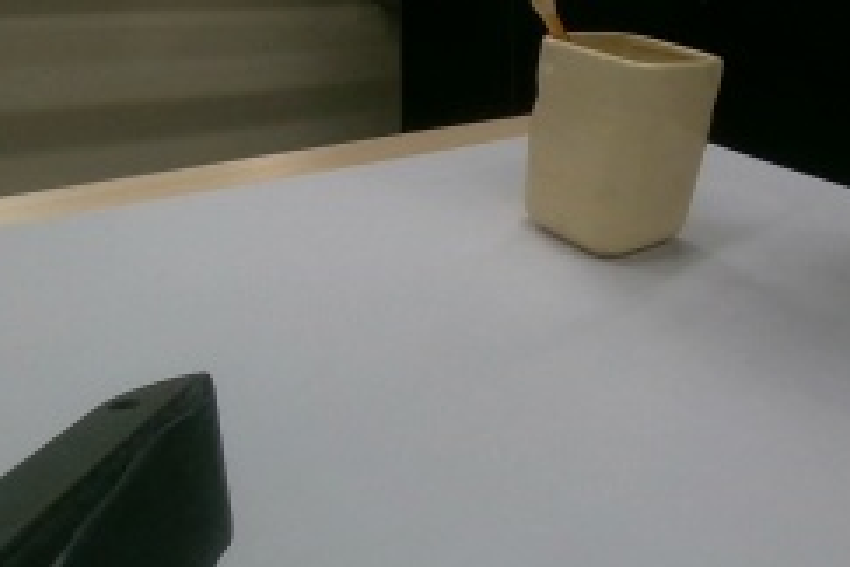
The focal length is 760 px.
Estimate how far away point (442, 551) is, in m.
0.234
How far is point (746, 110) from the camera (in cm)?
110.4
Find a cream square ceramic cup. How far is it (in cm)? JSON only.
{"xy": [627, 85], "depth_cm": 38.4}
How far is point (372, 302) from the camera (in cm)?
36.5
